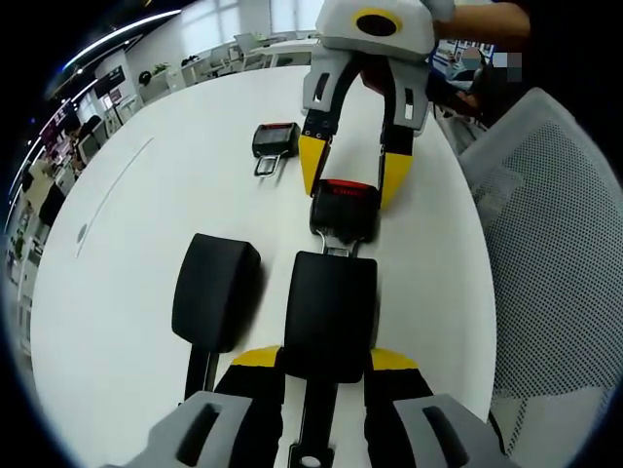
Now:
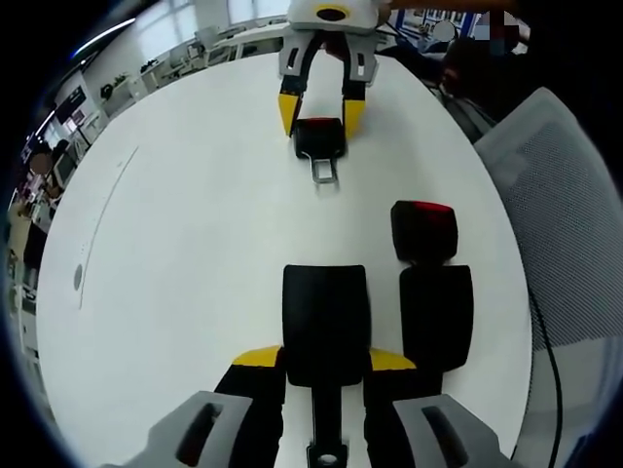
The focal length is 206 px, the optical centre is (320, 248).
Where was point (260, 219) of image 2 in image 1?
[206, 199]
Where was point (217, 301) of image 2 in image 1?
[156, 258]
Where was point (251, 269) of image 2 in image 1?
[185, 237]
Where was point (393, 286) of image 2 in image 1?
hidden
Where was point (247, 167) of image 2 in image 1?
[215, 158]
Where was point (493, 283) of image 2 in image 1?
[445, 302]
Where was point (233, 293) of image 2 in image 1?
[167, 254]
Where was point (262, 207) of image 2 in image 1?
[211, 190]
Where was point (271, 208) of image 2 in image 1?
[217, 191]
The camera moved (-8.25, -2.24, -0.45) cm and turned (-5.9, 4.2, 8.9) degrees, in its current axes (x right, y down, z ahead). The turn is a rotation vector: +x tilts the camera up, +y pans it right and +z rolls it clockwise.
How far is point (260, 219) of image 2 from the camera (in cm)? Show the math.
In image 1: (206, 199)
Lens distortion: too large to triangulate
Depth ≈ 17.0 cm
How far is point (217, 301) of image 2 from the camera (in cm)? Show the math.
In image 1: (156, 258)
Lens distortion: too large to triangulate
Depth ≈ 14.4 cm
